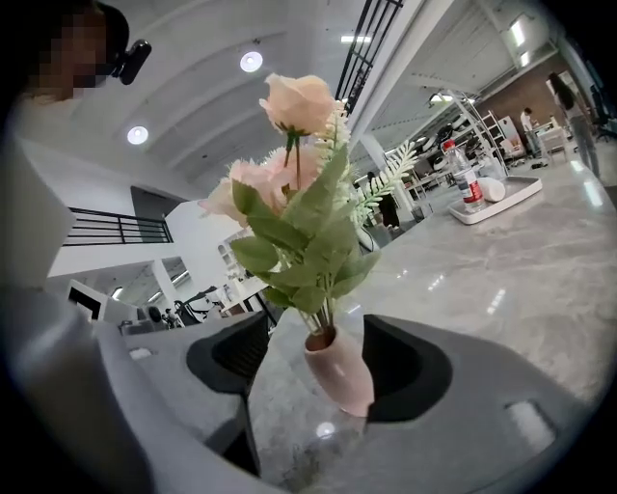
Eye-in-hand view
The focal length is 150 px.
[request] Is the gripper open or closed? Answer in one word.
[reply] Open
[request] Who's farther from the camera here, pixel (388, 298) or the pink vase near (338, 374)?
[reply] pixel (388, 298)
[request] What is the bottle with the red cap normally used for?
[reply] Holding a drink
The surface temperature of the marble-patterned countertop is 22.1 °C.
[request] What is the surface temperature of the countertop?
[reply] The countertop's surface temperature is 22.1 °C.
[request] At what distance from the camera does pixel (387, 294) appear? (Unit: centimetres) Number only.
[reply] 30.8
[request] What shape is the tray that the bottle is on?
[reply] The tray is rectangular with rounded corners.
